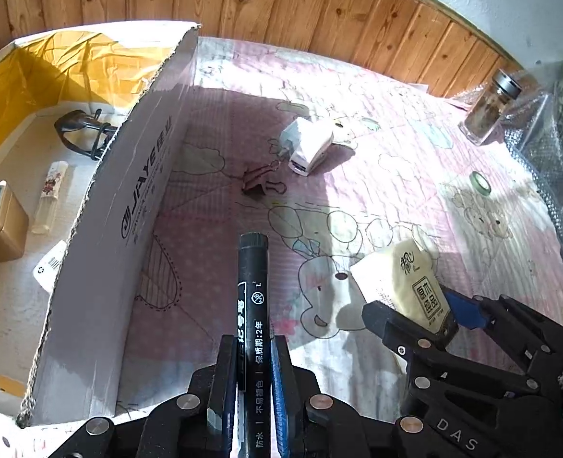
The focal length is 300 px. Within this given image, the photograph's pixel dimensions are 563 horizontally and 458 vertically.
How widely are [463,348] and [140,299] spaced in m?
0.299

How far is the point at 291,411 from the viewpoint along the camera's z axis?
0.070 m

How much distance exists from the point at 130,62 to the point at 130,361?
0.281 metres

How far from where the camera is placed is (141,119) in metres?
0.135

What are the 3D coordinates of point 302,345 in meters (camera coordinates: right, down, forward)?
(0.017, 0.085, 0.205)

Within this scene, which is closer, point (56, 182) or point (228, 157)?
point (56, 182)

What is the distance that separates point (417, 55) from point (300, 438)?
0.732 metres

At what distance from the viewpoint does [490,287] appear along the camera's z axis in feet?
0.984

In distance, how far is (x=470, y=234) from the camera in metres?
0.342

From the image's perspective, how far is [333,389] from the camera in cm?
19.0

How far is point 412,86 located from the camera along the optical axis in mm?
609

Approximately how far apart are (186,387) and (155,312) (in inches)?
2.30

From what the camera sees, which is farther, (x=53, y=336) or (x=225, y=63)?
(x=225, y=63)

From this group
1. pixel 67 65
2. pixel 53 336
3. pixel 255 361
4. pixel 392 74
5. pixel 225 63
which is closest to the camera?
pixel 53 336

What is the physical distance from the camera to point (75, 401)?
0.081 metres

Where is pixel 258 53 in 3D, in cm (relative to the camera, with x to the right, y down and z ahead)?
(-3.3, -32.0, 46.6)

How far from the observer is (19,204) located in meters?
0.175

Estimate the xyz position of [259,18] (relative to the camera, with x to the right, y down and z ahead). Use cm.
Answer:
(-2.9, -41.1, 46.6)

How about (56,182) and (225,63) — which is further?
(225,63)

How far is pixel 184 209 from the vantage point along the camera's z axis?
0.801ft

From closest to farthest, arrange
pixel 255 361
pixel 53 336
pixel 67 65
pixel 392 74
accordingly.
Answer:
pixel 53 336, pixel 255 361, pixel 67 65, pixel 392 74

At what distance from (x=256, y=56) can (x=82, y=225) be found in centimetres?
48.1
